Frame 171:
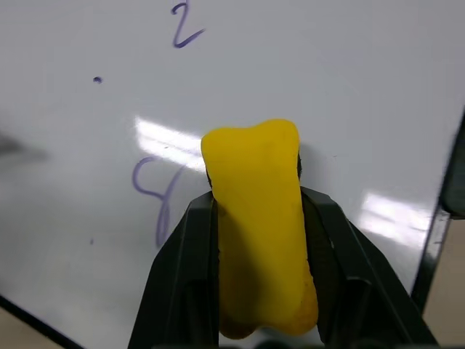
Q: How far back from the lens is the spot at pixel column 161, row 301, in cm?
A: 6.0 cm
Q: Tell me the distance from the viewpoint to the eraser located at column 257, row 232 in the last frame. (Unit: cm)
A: 8.7 cm
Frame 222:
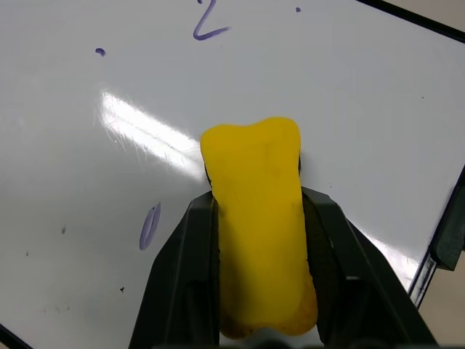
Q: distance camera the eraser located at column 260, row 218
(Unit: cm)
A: 8.8 cm
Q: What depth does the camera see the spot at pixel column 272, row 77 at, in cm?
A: 12.9 cm
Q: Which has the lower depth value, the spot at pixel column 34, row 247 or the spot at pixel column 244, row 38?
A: the spot at pixel column 34, row 247
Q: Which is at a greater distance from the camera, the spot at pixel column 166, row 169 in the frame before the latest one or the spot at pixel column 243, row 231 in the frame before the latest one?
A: the spot at pixel column 166, row 169 in the frame before the latest one
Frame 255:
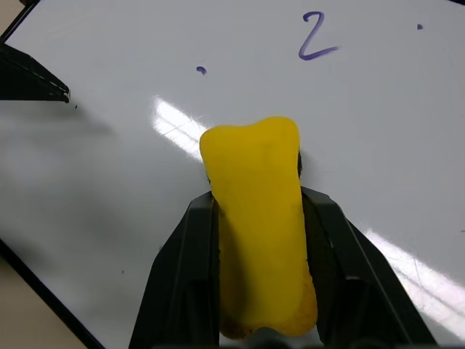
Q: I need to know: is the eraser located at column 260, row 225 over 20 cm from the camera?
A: no
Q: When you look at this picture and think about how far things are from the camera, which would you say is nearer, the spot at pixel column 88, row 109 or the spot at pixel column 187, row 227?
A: the spot at pixel column 187, row 227
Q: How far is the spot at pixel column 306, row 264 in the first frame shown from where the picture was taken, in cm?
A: 8.4 cm
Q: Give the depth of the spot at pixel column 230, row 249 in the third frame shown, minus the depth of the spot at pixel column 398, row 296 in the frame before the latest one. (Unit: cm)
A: 2.7 cm
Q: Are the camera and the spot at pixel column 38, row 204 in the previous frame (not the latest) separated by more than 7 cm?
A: yes
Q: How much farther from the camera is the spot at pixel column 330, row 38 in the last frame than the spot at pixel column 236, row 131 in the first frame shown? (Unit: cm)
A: 3.9 cm
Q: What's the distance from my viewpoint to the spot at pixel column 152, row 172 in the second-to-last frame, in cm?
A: 12.1 cm
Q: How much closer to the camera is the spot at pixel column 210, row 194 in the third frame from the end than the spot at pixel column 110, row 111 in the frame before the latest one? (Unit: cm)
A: 3.0 cm
